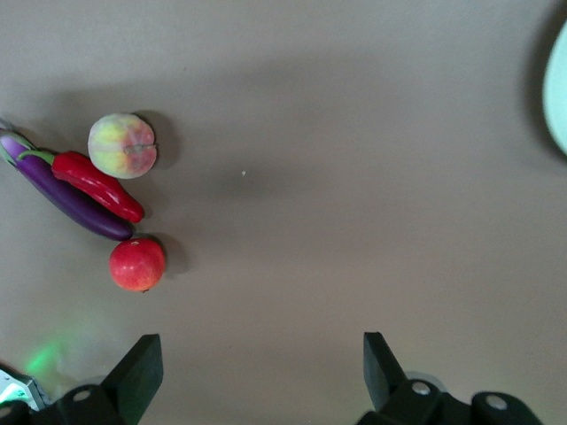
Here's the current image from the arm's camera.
- How far is the round red fruit located at (136, 263) from where the picture was taken?
(1) 7 in (2) 4 in (3) 12 in (4) 19 in
- 4
- Estimate the left/right move needed to align the gripper with the peach located at (122, 150).
(1) 7 in to the right (2) 7 in to the left
- 2
- How far the fingers are from the chili pepper located at (72, 167)?
(1) 60 in (2) 32 in (3) 9 in (4) 16 in
- 4
- Compared with the jaws, is the round red fruit located at (136, 263) on the left or the right?
(1) left (2) right
- 1
